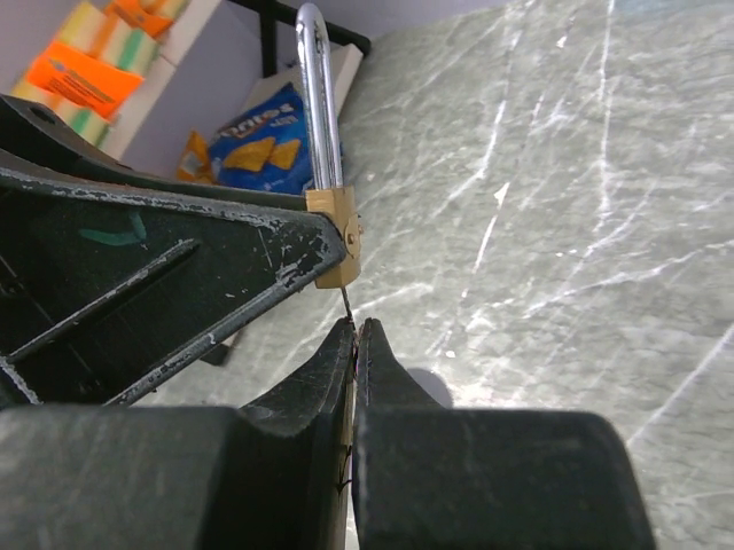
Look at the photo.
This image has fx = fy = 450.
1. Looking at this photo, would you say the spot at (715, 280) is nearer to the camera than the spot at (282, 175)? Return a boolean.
True
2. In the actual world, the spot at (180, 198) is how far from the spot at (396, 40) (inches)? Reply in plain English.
I'd say 25.6 inches.
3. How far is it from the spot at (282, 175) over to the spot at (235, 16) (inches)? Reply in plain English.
Straight line: 14.8 inches.
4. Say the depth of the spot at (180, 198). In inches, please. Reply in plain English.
Approximately 4.3 inches.
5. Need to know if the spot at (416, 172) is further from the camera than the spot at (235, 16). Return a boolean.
False
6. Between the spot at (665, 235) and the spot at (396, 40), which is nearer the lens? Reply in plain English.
Pretty sure it's the spot at (665, 235).
